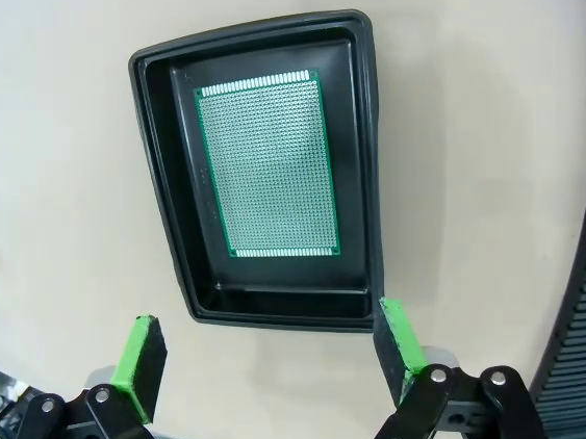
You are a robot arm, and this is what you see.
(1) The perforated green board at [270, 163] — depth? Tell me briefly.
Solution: The distance between the lens and the perforated green board at [270, 163] is 23.1 cm.
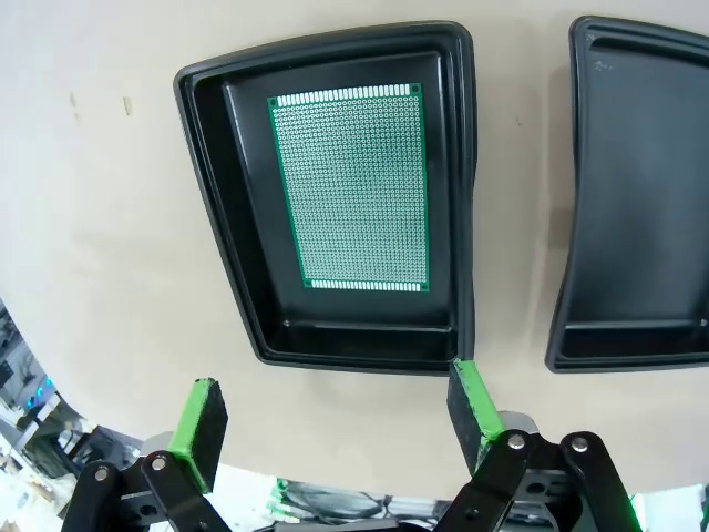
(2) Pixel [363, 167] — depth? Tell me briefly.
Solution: The distance between the lens and pixel [363, 167] is 20.4 cm.
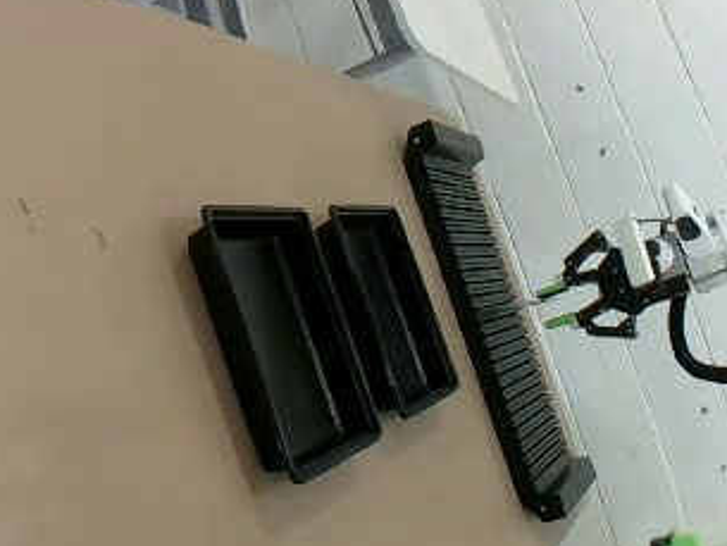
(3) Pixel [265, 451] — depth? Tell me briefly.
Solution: The distance between the lens and pixel [265, 451] is 55.6 cm.
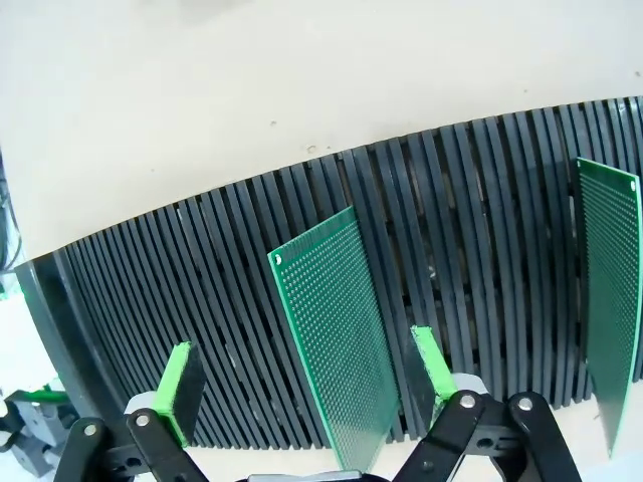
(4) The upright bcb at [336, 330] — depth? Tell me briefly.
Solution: The distance between the lens and the upright bcb at [336, 330] is 14.1 cm.
